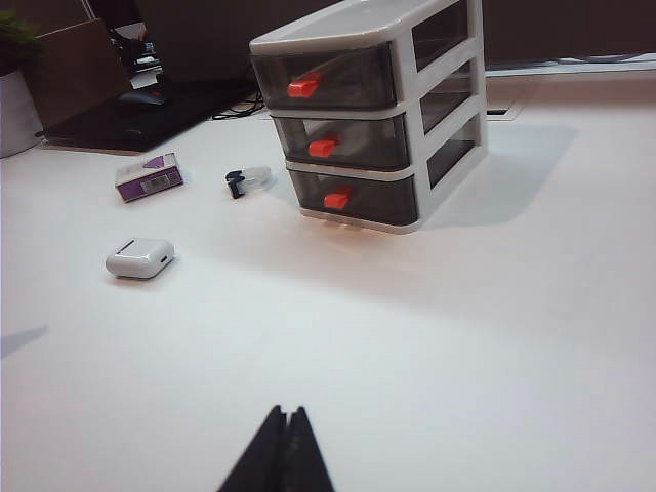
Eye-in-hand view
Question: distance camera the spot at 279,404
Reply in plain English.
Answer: Estimated at 27.0 centimetres.

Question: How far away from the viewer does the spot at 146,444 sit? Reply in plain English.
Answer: Roughly 26.8 centimetres.

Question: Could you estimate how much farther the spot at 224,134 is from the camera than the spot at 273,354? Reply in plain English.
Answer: The spot at 224,134 is 41.0 centimetres farther back.

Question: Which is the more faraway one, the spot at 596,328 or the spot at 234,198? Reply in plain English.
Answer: That's the spot at 234,198.

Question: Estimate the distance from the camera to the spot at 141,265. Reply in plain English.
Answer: Around 40.7 centimetres.

